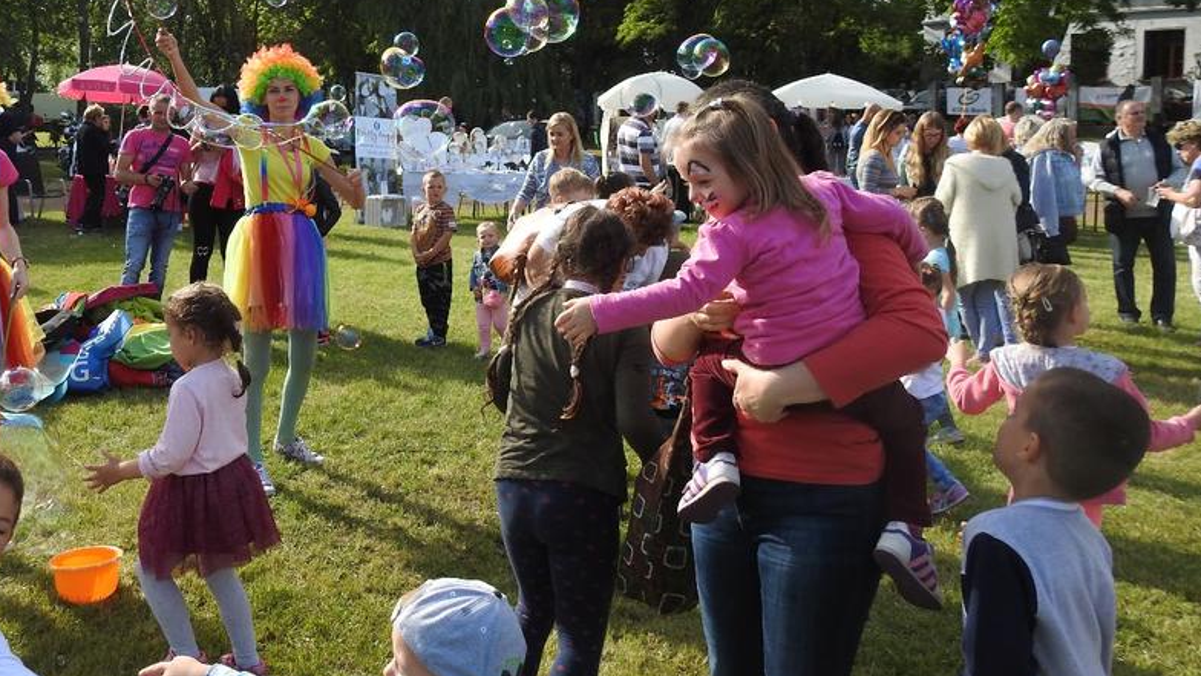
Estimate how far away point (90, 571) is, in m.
4.281
